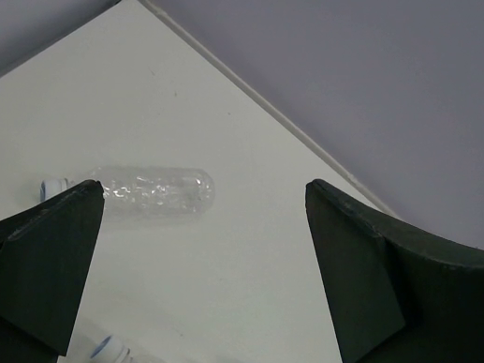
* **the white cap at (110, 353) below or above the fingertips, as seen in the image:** Below.
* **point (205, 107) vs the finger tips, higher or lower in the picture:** Higher.
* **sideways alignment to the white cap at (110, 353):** Left by 9.8 cm.
